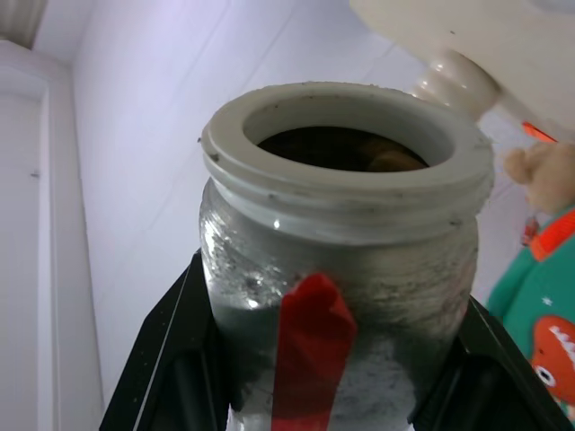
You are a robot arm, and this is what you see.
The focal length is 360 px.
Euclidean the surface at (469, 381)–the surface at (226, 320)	4.4 centimetres
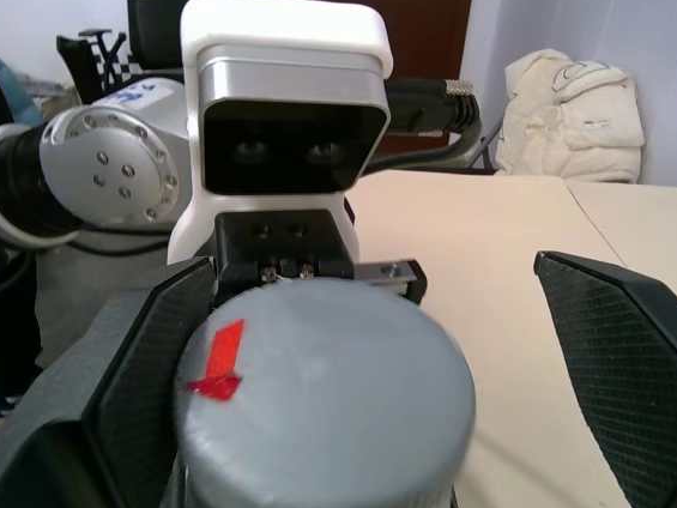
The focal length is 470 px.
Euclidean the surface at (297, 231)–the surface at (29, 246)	19.5 centimetres
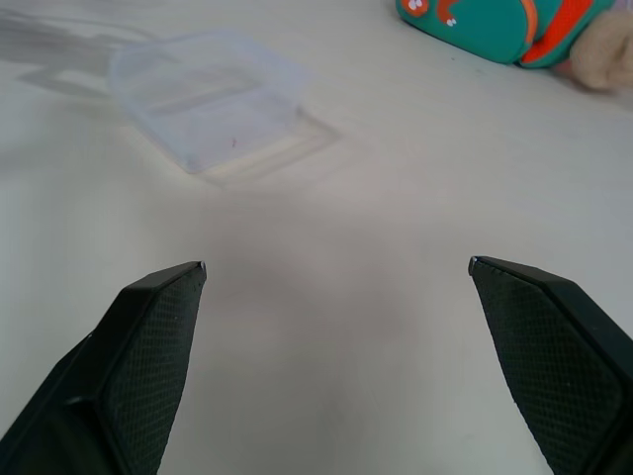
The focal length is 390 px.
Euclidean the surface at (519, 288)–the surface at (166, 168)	23.5 centimetres
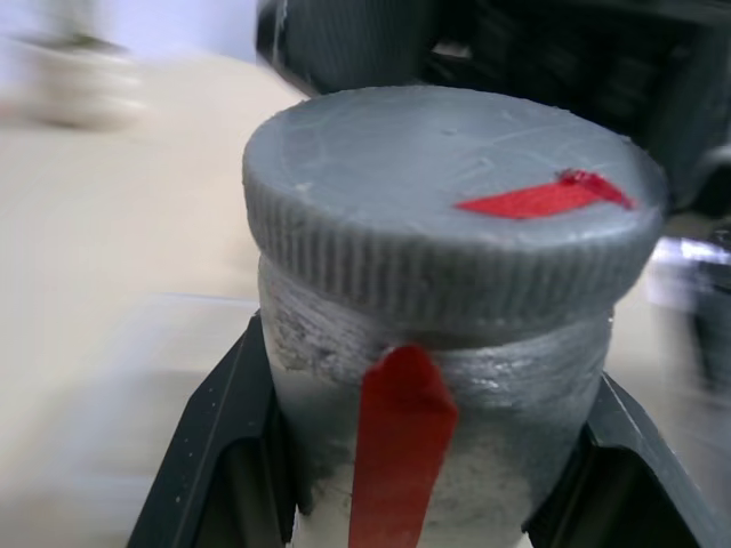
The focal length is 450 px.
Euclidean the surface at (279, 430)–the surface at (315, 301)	2.3 centimetres
